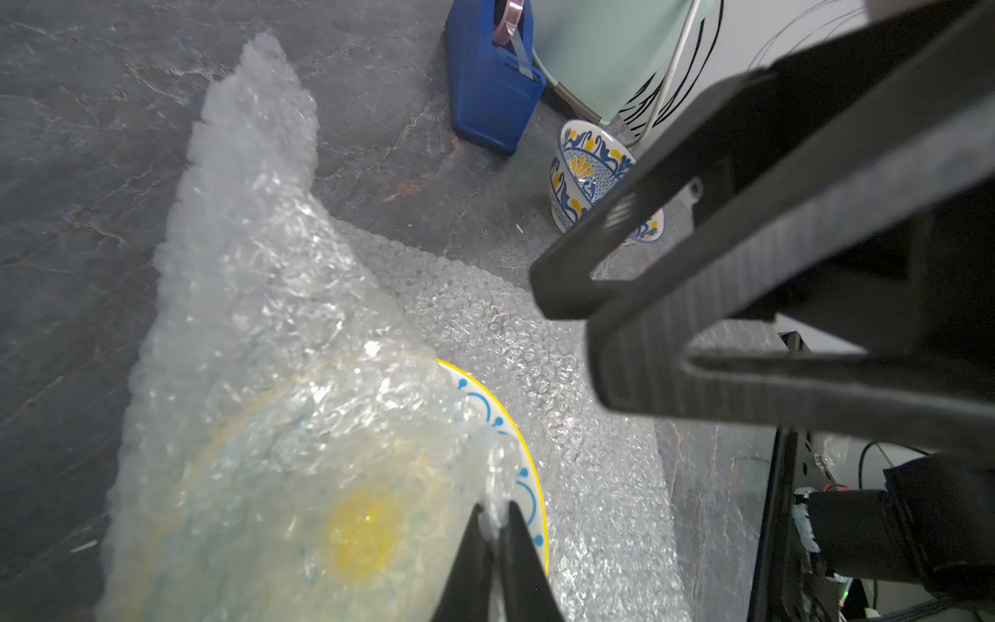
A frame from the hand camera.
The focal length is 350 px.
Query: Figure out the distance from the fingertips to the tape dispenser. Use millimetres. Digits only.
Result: 270
